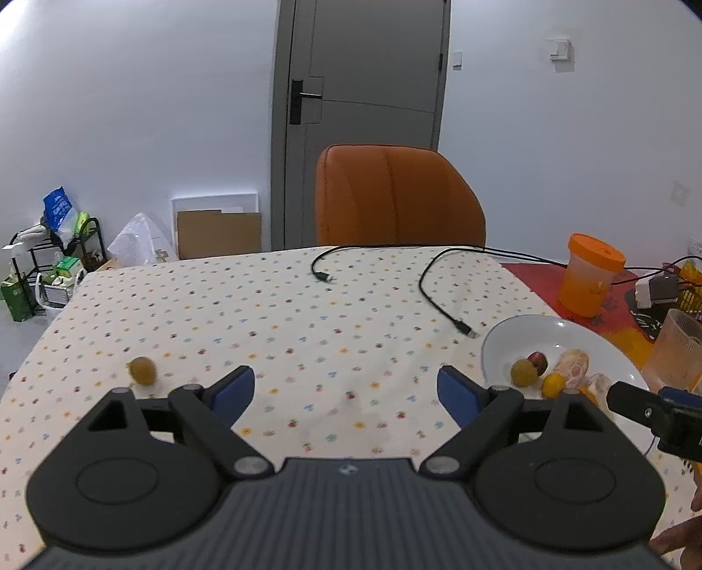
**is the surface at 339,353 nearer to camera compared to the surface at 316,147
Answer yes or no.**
Yes.

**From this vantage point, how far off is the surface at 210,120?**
About 131 centimetres.

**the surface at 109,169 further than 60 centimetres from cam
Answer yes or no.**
Yes.

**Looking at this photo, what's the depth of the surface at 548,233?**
About 97 centimetres.

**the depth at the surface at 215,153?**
About 141 centimetres.

